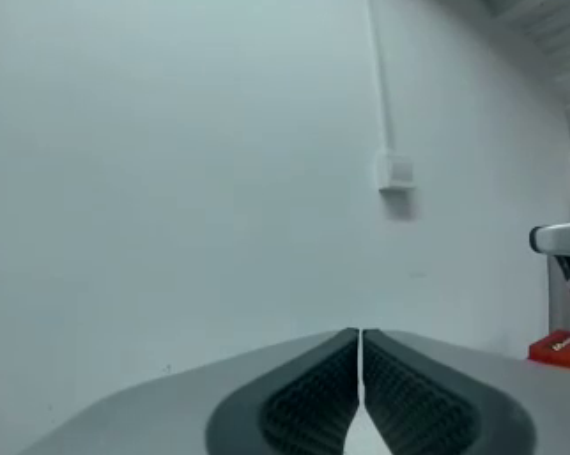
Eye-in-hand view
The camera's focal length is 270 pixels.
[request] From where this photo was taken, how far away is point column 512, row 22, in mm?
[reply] 1091 millimeters
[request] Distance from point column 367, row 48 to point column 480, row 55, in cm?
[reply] 73.6 centimeters
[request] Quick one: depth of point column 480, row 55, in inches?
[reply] 33.5 inches
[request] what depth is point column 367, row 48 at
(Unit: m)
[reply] 0.630 meters
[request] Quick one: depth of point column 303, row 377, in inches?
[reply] 3.3 inches
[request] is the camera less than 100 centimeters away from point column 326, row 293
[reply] yes
